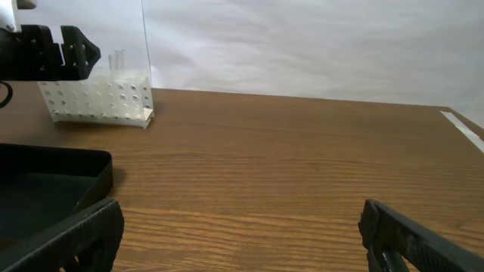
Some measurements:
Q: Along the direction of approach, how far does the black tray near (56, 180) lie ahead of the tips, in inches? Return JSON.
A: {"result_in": 7.5}
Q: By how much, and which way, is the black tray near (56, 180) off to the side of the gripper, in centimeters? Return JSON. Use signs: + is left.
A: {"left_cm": 25.6}
